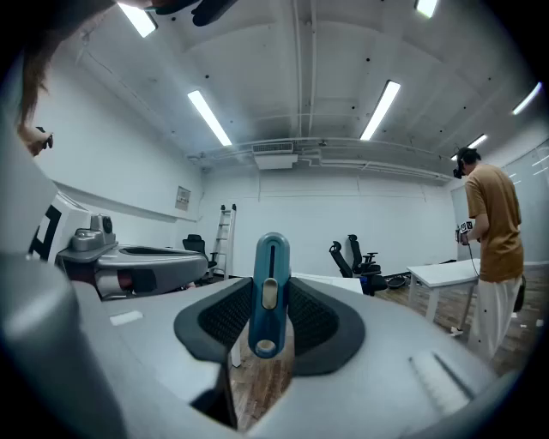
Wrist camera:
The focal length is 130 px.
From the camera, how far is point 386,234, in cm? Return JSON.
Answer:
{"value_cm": 218.1}
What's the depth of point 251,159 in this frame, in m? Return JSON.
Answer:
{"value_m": 2.851}
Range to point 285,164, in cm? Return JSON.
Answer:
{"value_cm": 253.3}
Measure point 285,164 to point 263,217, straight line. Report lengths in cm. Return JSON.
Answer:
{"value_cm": 118.6}
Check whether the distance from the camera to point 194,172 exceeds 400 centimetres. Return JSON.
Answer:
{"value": false}
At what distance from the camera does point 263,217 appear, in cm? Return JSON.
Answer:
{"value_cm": 270.7}
